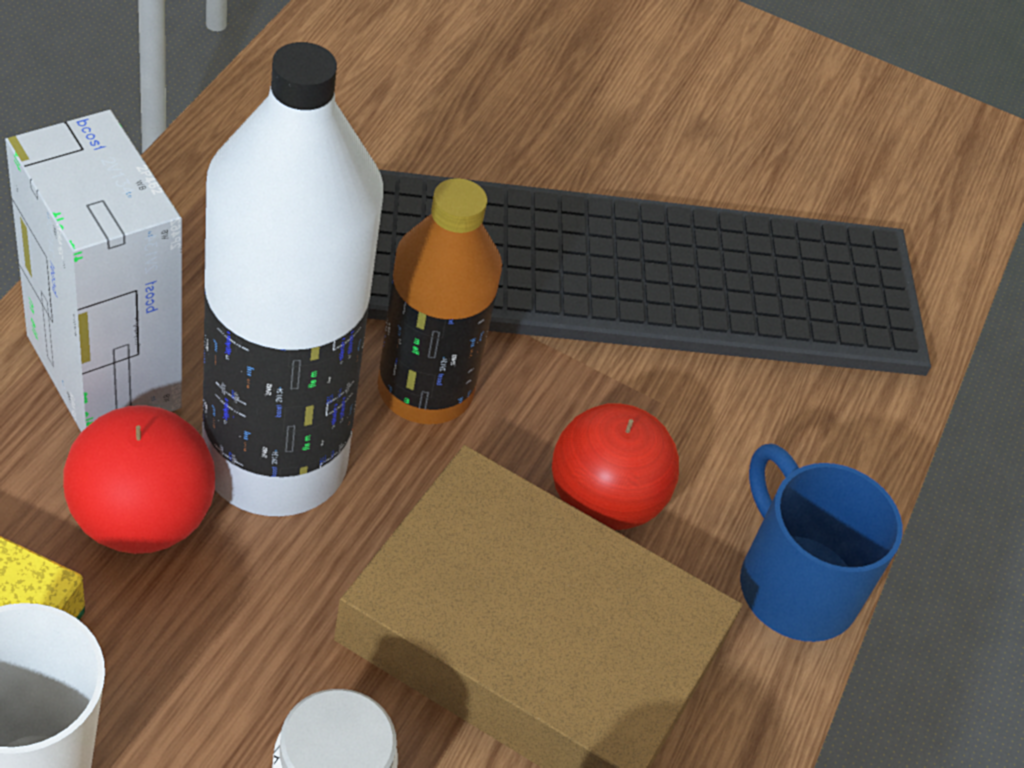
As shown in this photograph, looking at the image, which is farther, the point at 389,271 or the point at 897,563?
the point at 897,563

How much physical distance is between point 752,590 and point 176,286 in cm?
38.0

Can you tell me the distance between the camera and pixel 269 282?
2.711 feet

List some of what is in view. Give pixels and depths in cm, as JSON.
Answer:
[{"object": "mug", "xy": [826, 529], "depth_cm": 101.8}, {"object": "keyboard", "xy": [682, 276], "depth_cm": 113.7}]

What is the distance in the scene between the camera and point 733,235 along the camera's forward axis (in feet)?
3.837

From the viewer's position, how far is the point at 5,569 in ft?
2.930

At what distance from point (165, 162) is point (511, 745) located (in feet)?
1.609

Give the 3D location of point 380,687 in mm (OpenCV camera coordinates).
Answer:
(-73, 169, 925)

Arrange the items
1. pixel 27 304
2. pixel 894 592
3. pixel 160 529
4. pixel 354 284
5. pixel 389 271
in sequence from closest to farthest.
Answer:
pixel 354 284
pixel 160 529
pixel 27 304
pixel 389 271
pixel 894 592

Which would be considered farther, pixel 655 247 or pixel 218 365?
pixel 655 247

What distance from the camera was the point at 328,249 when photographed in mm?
813

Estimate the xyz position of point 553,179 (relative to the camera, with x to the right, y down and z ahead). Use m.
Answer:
(0.030, -0.148, 1.202)

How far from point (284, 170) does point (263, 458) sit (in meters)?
0.210

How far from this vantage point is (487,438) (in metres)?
1.045

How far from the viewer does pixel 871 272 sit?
3.831 feet

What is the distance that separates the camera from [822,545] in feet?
3.375

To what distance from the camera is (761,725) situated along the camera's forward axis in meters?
0.947

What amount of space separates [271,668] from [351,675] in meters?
0.044
